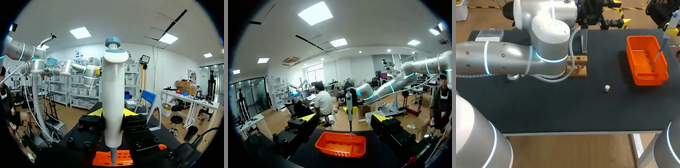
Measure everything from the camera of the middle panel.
What's the as-the-crow-flies distance from the surface at x=356, y=140 to the orange bin near x=341, y=148? Reply in plain English.
It's about 0.12 m.

The orange bin near x=341, y=148: how much farther than the pipette near x=349, y=104? Reply in plain English.
Roughly 0.07 m.

Looking at this photo, what's the depth of the surface at x=360, y=113? Reply in plain English.
About 2.23 m.

I'm wondering how far the pipette near x=349, y=104 is from the surface at x=352, y=149. Reply in plain English.
Estimated: 0.34 m.

Is the surface at x=289, y=82 further back in the scene than the surface at x=301, y=91? True or false?
true

For the log: distance between the surface at x=360, y=113 and the surface at x=289, y=82? Reply in plain English.
About 4.84 m.

